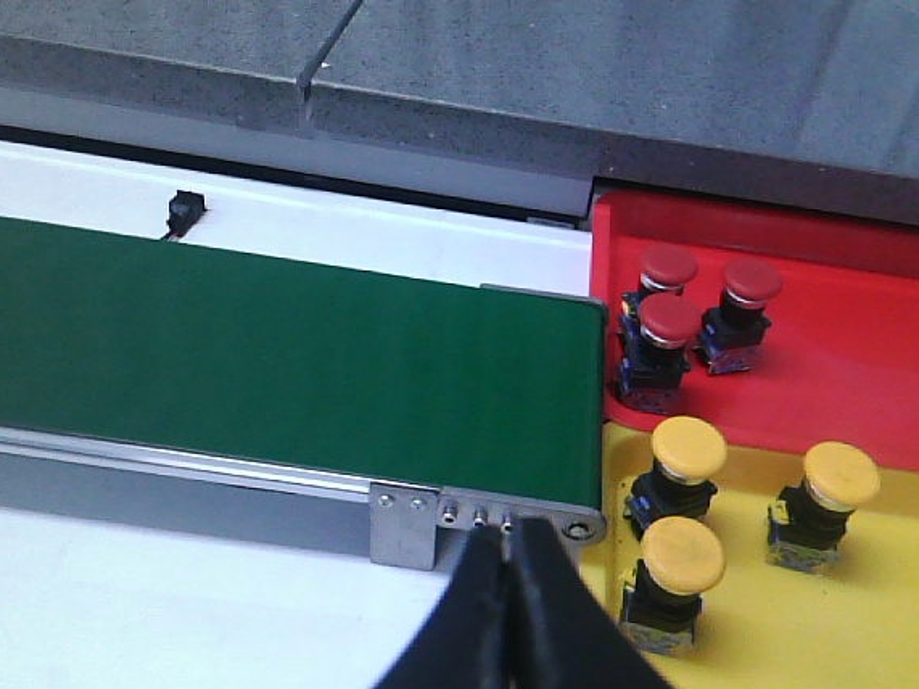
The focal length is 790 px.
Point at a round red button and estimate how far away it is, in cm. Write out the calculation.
Location: (668, 317)
Edge pixels: (648, 296), (690, 338)
Size in pixels = √((690 − 648)² + (338 − 296)²) = 59 px
Actual size ≈ 3.7 cm
Depth = focal length × actual size / size in pixels = 790 × 3.7 / 59 = 49.5 cm
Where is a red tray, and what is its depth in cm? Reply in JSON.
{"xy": [894, 346], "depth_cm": 57.8}
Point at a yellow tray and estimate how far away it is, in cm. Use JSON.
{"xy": [884, 664], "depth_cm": 40.4}
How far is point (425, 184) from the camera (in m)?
0.643
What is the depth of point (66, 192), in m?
0.615
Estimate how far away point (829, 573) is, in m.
0.438
